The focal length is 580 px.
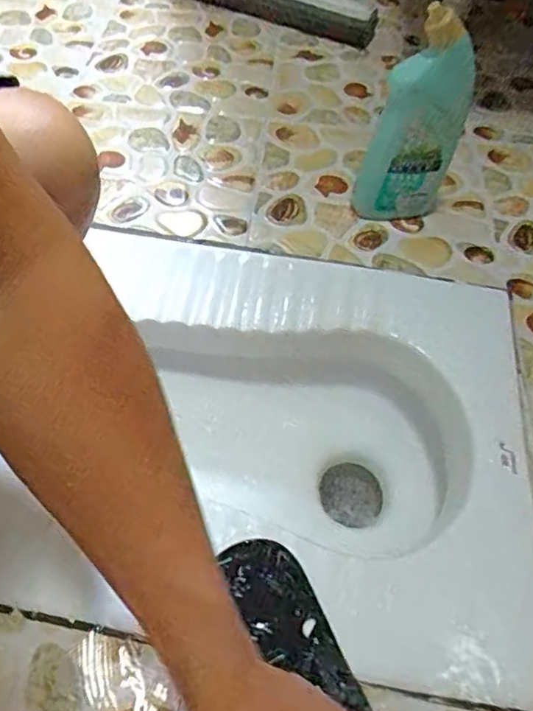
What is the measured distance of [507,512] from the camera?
0.546m

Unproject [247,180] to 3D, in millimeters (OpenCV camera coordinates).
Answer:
(-26, -232, 753)

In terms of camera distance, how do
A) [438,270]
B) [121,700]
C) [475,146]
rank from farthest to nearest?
[475,146] > [438,270] > [121,700]

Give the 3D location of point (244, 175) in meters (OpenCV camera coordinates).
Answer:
(-0.030, -0.241, 0.759)

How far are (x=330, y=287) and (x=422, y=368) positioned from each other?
0.137 metres

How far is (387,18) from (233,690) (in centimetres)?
111.6

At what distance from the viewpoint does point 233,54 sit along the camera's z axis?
3.067 ft

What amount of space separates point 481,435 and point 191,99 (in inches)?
24.80

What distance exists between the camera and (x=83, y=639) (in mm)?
441

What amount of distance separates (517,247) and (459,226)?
0.244ft

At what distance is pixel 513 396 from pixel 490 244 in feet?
0.733

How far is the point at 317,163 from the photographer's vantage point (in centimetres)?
78.9

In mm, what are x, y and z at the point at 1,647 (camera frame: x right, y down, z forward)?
(-201, 220, 434)

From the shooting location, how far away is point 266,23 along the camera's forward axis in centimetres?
100.4

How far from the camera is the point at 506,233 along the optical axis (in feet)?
2.438

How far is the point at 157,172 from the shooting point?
2.486ft

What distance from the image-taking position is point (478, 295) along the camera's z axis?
681 mm

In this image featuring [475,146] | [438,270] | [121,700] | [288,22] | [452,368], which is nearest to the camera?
[121,700]

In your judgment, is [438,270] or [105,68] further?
[105,68]

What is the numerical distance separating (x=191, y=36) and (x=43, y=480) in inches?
35.92

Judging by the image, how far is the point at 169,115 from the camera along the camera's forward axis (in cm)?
82.5

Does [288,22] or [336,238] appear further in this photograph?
[288,22]

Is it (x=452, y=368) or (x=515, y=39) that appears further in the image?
(x=515, y=39)
